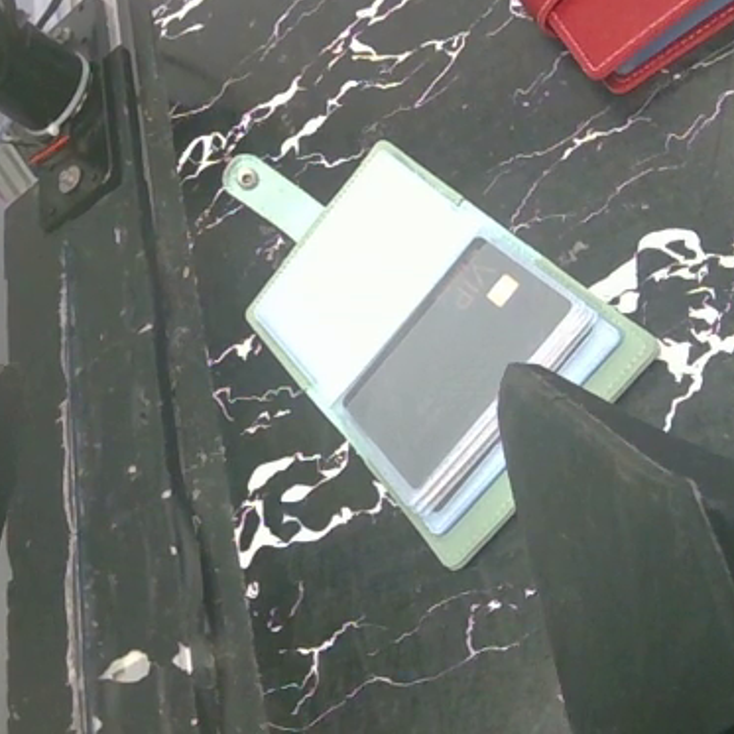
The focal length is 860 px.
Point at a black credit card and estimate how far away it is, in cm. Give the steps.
Location: (463, 361)
Edge pixels: (376, 448), (528, 270)
Span in the image = sqrt((528 - 376)^2 + (448 - 270)^2) = 234 px
True span: about 8.6 cm
Depth = focal length * true span / span in the image = 860 * 8.6 / 234 = 31.6 cm
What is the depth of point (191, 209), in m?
0.470
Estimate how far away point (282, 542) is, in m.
0.347
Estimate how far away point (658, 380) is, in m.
0.276
